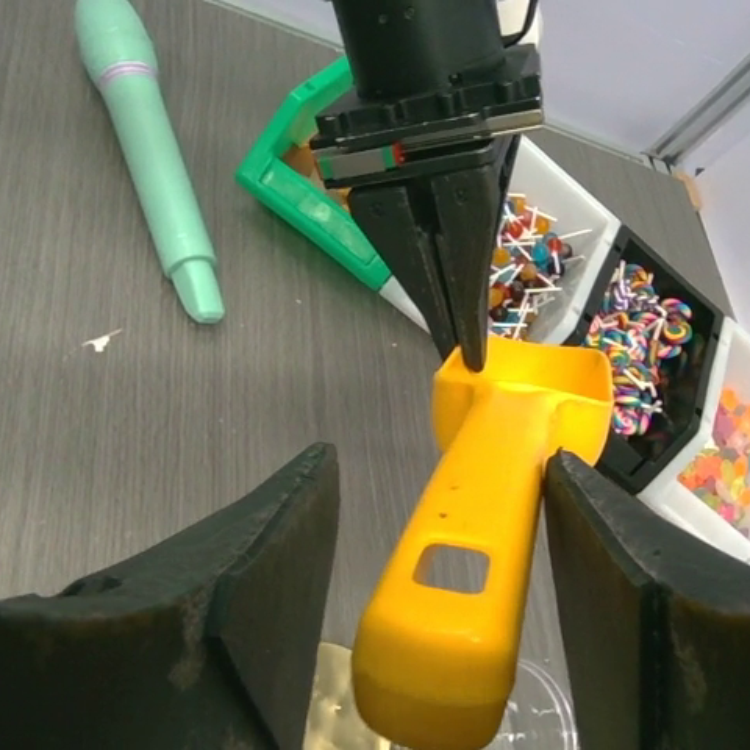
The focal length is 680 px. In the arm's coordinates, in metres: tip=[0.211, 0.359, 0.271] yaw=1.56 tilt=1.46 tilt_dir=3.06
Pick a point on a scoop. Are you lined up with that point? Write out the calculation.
Scoop: at (527, 410)
Where the gripper would land, going straight down: (439, 465)
Error right in the image ~ 0.029 m
Error up in the image ~ 0.025 m
Image right, in the arm's axes = (cos(yaw), sin(yaw)) = (cos(1.56), sin(1.56)) = (0.011, 1.000)
Image up, in the arm's axes = (-sin(yaw), cos(yaw)) = (-1.000, 0.011)
Move = error right * image right + error up * image up = 0.029 * (0.011, 1.000) + 0.025 * (-1.000, 0.011) = (-0.025, 0.029) m
Target = tip + move = (0.211, 0.359) + (-0.025, 0.029) = (0.186, 0.388) m
Distance to move = sqrt((-0.025)**2 + 0.029**2) = 0.038 m
Lined up (within 0.02 m)? 0.038 >= 0.02, so no
